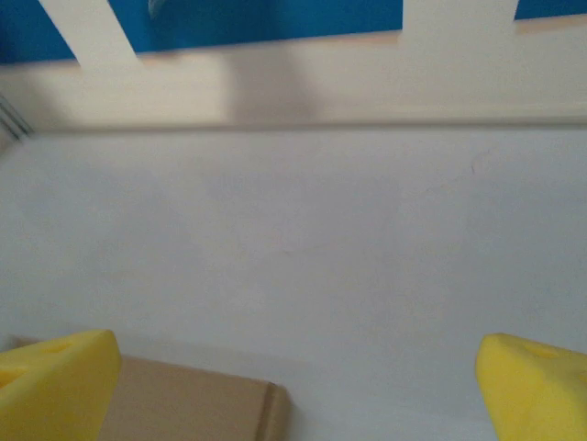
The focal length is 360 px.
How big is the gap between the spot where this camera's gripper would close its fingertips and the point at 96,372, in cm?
4.9

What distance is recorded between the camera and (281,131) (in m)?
0.58

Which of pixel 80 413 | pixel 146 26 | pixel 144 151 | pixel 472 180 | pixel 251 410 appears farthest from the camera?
pixel 144 151

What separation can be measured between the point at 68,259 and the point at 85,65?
14.13 inches

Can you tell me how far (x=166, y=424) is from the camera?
0.895 ft

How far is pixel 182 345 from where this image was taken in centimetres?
36.8

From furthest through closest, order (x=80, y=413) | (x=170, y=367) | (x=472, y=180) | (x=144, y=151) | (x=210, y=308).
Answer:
(x=144, y=151) → (x=472, y=180) → (x=210, y=308) → (x=170, y=367) → (x=80, y=413)

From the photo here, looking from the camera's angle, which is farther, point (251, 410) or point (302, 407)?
point (302, 407)

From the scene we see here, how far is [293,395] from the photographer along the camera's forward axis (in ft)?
1.03

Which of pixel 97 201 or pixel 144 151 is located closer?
pixel 97 201

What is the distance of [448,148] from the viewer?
480 millimetres

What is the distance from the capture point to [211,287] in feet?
1.34

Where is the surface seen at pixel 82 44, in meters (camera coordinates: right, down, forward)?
(-0.350, -0.294, 0.596)

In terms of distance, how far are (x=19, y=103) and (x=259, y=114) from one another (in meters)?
0.54

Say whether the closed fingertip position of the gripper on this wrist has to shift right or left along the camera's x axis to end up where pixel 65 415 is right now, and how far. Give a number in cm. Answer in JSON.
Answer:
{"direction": "left", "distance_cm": 4.9}

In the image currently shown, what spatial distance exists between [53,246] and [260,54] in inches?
16.04

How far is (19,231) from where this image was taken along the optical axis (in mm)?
551

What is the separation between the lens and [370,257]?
393 mm

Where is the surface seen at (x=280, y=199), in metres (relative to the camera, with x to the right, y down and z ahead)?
(-0.015, -0.027, 0.479)

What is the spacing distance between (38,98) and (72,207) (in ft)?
1.06

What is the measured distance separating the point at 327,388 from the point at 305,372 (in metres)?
0.02

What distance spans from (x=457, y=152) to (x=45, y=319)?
1.819ft

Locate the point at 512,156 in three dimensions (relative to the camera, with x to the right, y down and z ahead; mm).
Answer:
(276, -80, 447)

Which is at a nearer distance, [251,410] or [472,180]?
[251,410]

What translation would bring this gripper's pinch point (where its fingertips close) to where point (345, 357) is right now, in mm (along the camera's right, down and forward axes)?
(48, 91, 233)

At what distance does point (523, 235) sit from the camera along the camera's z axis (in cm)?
37.2

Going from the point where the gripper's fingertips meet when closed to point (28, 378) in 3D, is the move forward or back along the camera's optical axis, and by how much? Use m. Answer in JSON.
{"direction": "back", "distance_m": 0.027}
